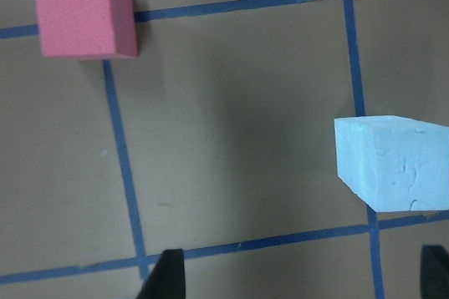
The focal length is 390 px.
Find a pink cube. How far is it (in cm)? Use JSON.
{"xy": [84, 14], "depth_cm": 30.9}
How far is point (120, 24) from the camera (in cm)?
33.2
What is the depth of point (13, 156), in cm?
37.1
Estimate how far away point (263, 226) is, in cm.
39.1
